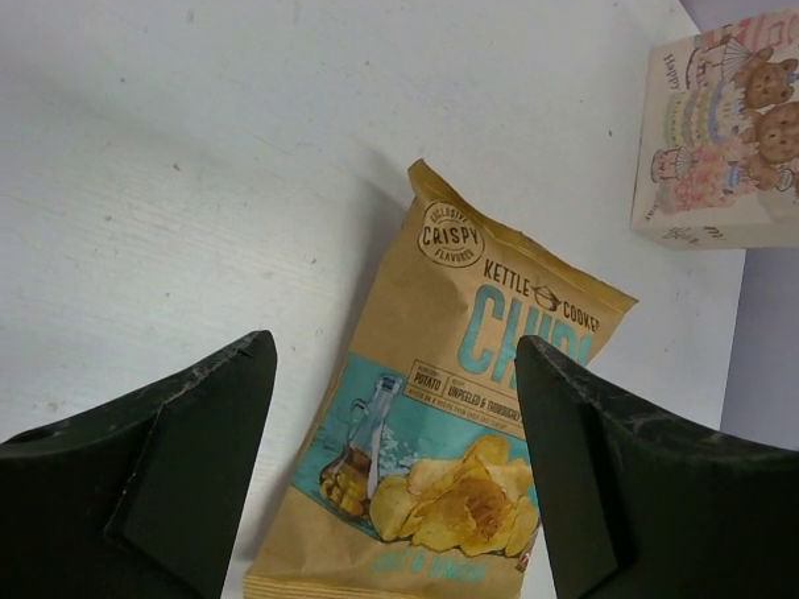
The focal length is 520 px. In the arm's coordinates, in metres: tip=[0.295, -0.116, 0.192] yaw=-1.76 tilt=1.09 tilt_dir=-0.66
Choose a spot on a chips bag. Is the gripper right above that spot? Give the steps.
Chips bag: at (412, 494)
Spot straight below the gripper: (195, 323)
Offset right in the picture ≈ 0.096 m
Offset up in the picture ≈ -0.096 m
Picture right, in the arm's axes = (cos(yaw), sin(yaw)) = (cos(-1.76), sin(-1.76)) = (-0.188, -0.982)
Picture up, in the arm's axes = (-sin(yaw), cos(yaw)) = (0.982, -0.188)
Move = offset right × picture right + offset up × picture up = 0.096 × (-0.188, -0.982) + (-0.096) × (0.982, -0.188) = (-0.112, -0.076) m
New position = tip + move = (0.295, -0.116) + (-0.112, -0.076) = (0.183, -0.192) m
Distance to move = √((-0.112)² + (-0.076)²) = 0.135 m
Lined up (within 0.02 m)? 0.135 ≥ 0.02, so no
